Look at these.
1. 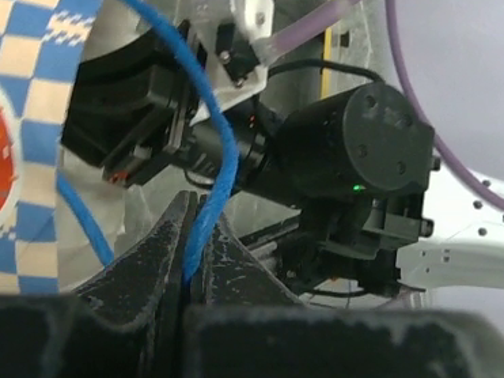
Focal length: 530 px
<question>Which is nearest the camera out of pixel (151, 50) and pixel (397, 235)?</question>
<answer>pixel (151, 50)</answer>
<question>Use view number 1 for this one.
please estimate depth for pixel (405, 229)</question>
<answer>35.7 cm</answer>
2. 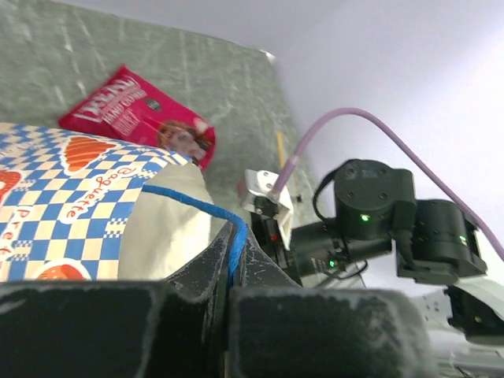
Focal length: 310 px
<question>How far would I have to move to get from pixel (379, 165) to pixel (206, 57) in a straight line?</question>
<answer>62.9 cm</answer>
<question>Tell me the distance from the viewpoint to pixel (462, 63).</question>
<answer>68.6 cm</answer>
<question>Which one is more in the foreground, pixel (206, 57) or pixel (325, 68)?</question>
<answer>pixel (206, 57)</answer>
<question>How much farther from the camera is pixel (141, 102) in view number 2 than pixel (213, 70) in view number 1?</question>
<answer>27.8 cm</answer>
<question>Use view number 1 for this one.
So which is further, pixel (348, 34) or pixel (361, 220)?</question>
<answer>pixel (348, 34)</answer>
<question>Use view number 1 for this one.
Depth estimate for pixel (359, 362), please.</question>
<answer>3.1 cm</answer>
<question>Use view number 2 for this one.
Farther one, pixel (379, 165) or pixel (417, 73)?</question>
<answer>pixel (417, 73)</answer>
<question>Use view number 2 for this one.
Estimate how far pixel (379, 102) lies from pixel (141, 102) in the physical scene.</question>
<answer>61.3 cm</answer>
